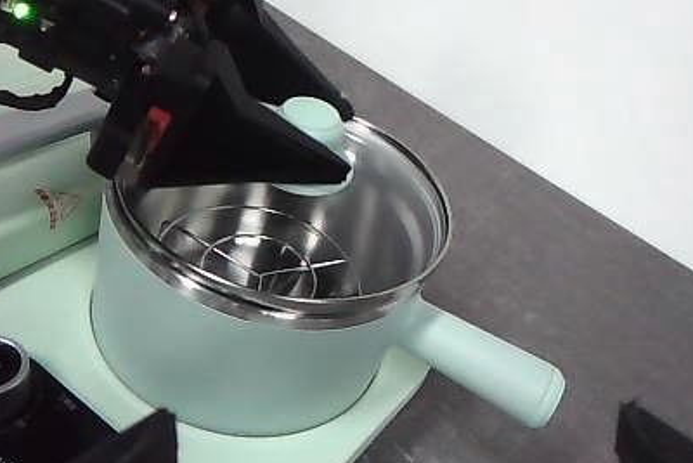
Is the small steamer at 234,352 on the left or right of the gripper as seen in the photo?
left
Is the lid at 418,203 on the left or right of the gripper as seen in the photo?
right
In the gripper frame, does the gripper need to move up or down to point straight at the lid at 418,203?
down
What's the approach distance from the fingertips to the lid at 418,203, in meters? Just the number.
0.273
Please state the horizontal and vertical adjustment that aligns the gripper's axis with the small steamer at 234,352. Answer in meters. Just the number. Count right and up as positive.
[-0.069, -0.088]
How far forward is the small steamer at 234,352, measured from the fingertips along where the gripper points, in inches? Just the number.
7.3
